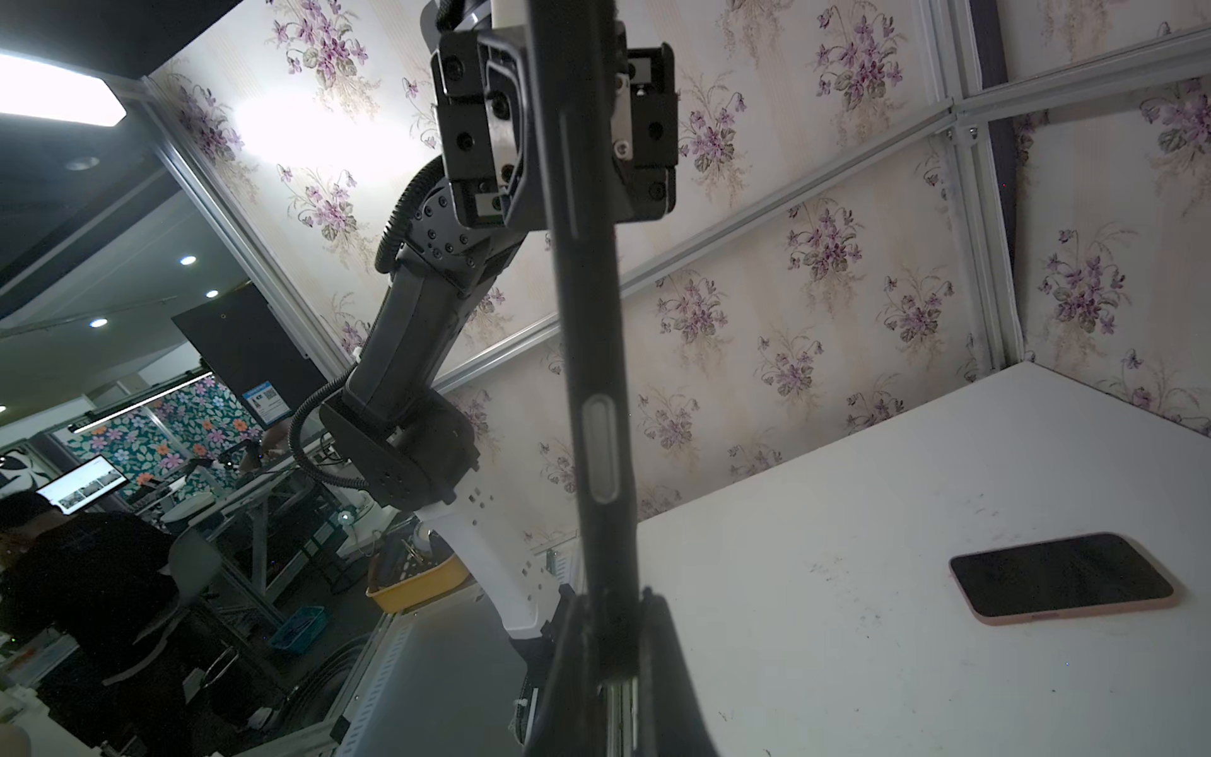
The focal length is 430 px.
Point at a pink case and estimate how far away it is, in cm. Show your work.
Location: (1062, 576)
Endpoints: (1060, 539), (1070, 618)
Size in the image = sqrt((1070 - 1060)^2 + (618 - 539)^2) = 80 px
Real size: about 7.7 cm
Distance = focal length * real size / size in the image = 430 * 7.7 / 80 = 41.4 cm
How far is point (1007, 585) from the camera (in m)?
0.434
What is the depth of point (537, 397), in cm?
78.5
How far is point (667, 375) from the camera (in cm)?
77.2
